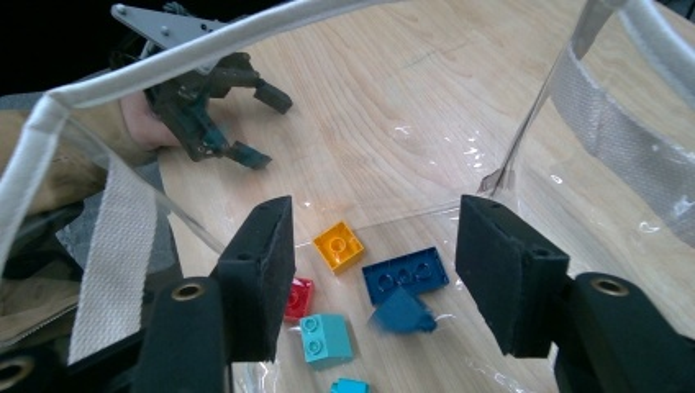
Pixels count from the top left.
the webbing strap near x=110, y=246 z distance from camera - 6.3 in.
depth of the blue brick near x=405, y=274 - 11.3 in.
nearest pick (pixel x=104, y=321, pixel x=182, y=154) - Pixel x=104, y=321.
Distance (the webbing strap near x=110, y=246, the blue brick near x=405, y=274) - 8.0 in.
